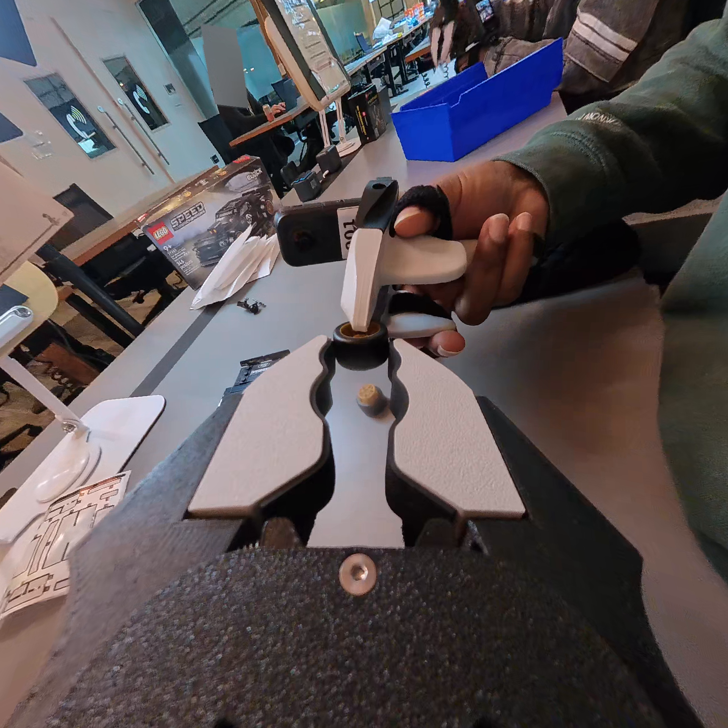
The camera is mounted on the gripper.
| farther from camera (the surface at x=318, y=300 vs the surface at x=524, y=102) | The surface at x=524, y=102 |
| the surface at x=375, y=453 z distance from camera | 241 mm |
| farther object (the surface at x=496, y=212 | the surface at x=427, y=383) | The surface at x=496, y=212 |
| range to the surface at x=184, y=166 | 4882 mm |
